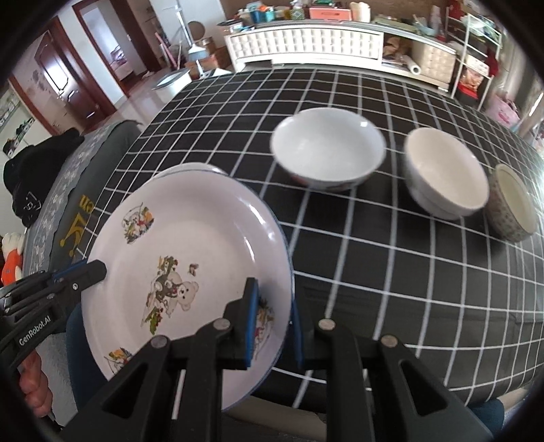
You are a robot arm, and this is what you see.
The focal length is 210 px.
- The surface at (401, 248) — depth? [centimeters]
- The depth is 18.2 centimeters.
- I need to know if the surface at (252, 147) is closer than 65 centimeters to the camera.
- Yes.
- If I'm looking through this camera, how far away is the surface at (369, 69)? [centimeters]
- Depth: 106.9 centimeters.
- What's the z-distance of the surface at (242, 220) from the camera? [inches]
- Roughly 5.3 inches.
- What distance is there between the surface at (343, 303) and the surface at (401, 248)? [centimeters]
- Around 8.2 centimeters, point to point.
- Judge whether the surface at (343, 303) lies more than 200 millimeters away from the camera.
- No.
